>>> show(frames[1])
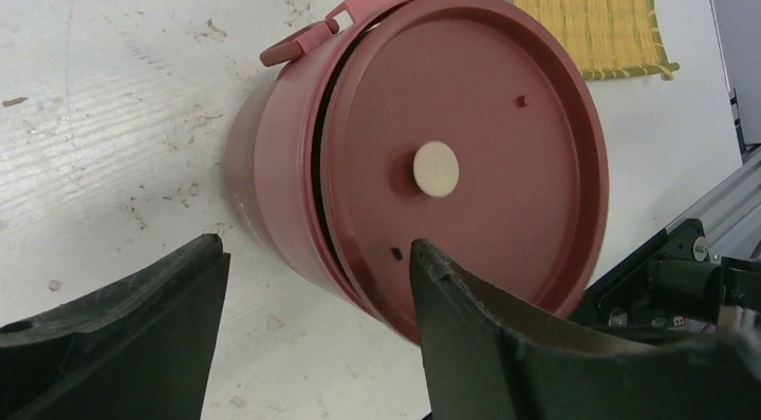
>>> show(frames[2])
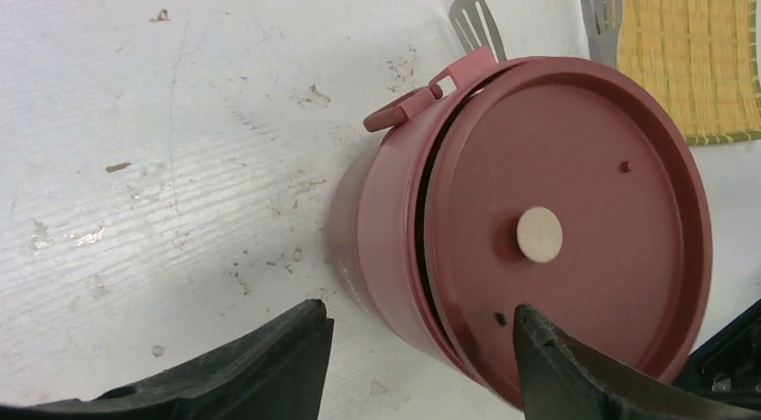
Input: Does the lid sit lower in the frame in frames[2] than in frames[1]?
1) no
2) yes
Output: 2
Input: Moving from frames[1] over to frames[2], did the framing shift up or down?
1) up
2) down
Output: 1
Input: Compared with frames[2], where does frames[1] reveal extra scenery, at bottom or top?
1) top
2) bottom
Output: 2
